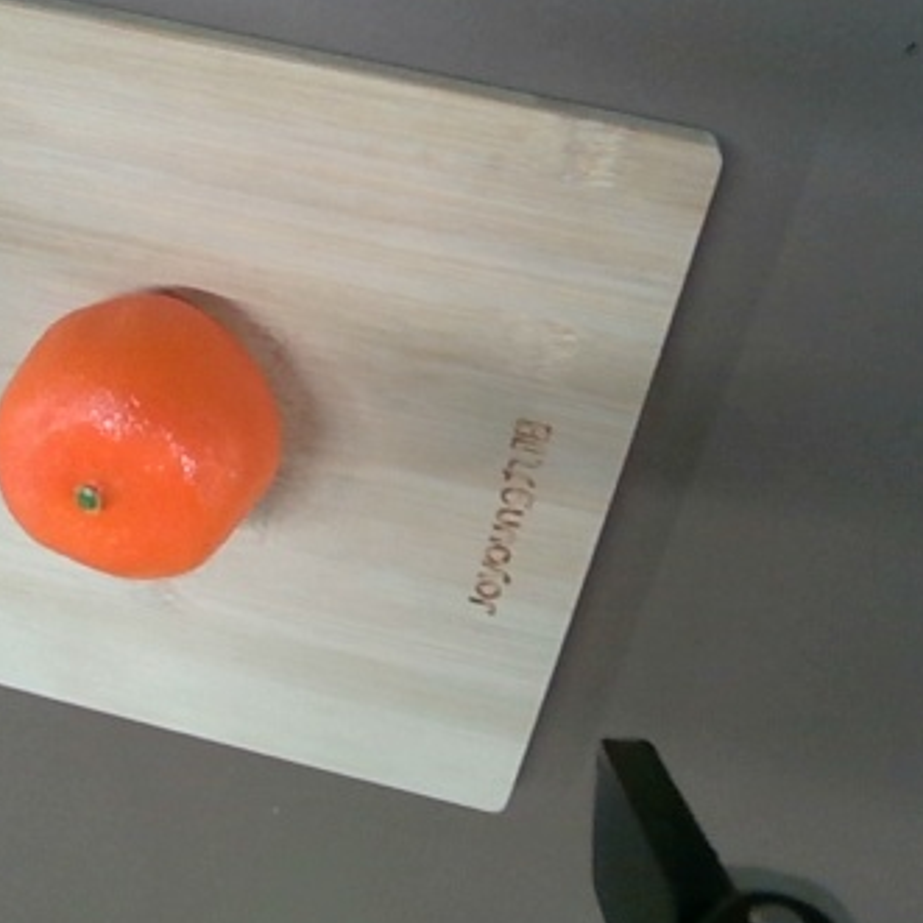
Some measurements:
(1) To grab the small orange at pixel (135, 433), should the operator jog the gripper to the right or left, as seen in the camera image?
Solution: left
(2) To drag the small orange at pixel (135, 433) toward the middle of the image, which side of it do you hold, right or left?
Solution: right
